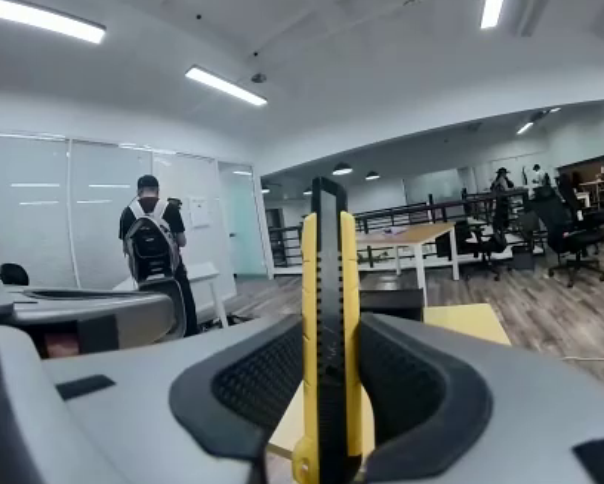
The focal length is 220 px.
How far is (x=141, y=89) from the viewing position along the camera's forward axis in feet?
8.513

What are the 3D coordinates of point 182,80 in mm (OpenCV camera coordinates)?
(-1949, -2414, 2790)

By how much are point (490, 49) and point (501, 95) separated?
80.3cm

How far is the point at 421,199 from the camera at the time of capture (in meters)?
4.467

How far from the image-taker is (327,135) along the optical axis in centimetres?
361.2

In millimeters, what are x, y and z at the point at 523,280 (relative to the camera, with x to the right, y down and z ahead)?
(2411, 531, 1811)

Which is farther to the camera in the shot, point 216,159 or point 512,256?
point 216,159

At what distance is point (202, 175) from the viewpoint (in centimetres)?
341.9

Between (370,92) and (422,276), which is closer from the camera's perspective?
(422,276)

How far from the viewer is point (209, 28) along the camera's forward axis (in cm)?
206.0

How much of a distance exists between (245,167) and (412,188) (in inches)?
144.41

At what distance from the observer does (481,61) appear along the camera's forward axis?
2.020 meters

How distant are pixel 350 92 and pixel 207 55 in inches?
92.53

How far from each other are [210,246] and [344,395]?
371.4cm

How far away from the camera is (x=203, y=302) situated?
3.254 m

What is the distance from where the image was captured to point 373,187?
496.5 cm

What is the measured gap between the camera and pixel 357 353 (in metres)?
0.101

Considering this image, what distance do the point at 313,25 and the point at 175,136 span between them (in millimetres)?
2604

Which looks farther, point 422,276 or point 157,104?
point 157,104

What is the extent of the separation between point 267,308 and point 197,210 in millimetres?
1796

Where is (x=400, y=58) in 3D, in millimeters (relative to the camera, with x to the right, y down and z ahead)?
(1528, -2927, 2641)
